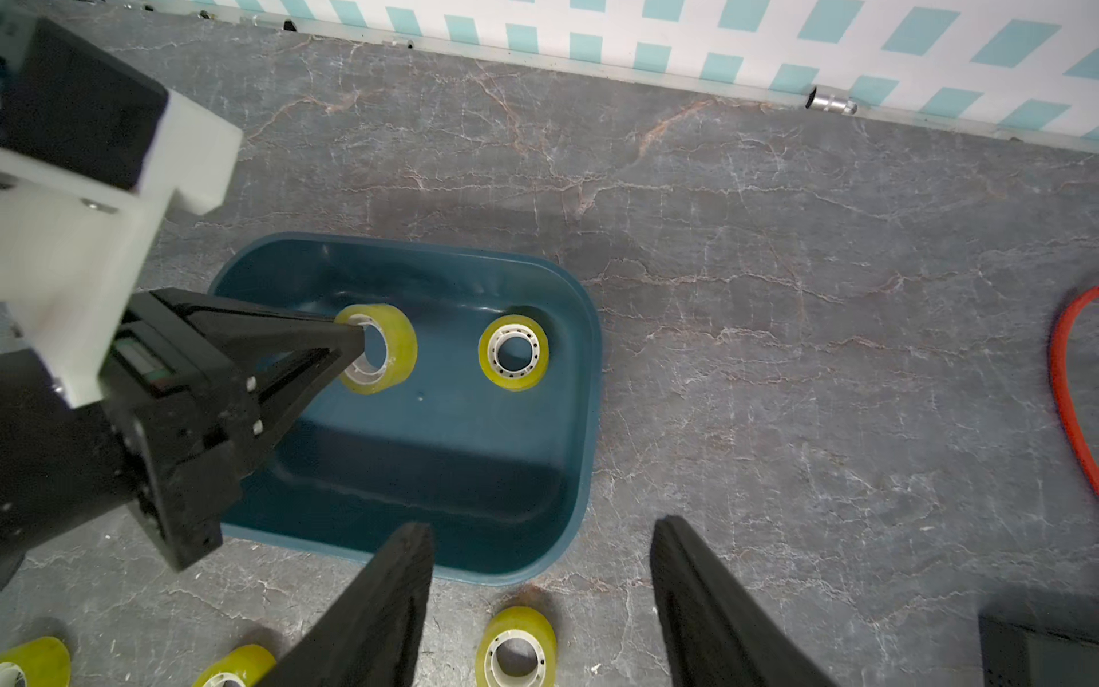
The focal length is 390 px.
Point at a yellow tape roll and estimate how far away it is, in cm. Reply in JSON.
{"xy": [517, 623], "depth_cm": 23.3}
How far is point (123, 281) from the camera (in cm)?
11.5
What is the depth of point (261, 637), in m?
0.255
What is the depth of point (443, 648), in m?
0.245
